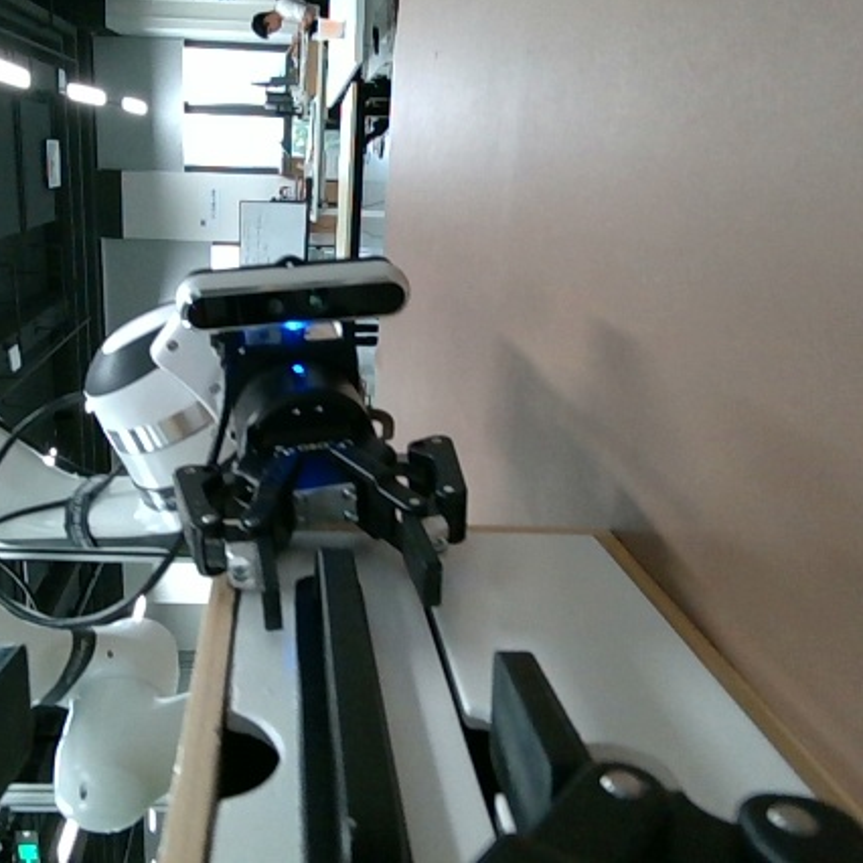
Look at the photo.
left or right of the gripper, the handle located at 345,699? Use a full sentence.

The side of the gripper that the handle located at 345,699 is on is the right.

how much further forward from the fingertips to the handle located at 345,699
Use a full sentence.

Along the gripper's pointing direction, the handle located at 345,699 lies ahead of the fingertips by 0.049 m.

In the gripper's camera frame: up or down to point at the handle located at 345,699? Use a full sentence.

In the camera picture, the jaws need to travel toward the handle located at 345,699 by going down.

